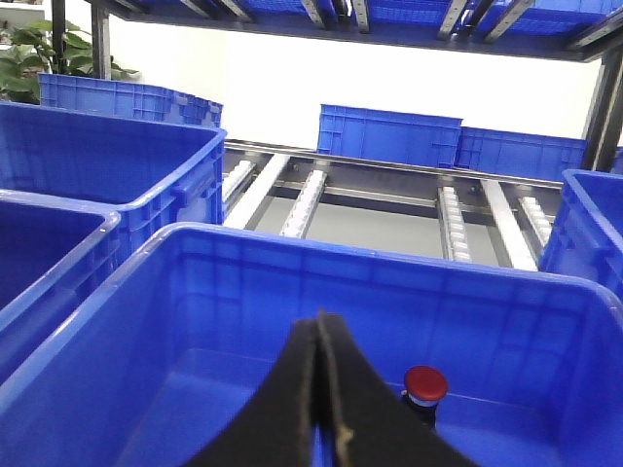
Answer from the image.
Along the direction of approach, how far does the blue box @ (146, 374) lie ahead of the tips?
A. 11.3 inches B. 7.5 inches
A
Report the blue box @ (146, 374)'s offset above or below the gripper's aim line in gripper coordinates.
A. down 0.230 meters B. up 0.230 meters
A
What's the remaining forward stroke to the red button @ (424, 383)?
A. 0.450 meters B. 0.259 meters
B
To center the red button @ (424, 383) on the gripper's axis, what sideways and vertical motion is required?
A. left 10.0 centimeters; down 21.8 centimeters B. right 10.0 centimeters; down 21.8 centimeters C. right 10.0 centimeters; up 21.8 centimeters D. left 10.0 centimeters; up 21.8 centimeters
B
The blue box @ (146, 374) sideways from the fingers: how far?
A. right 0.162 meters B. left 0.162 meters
B
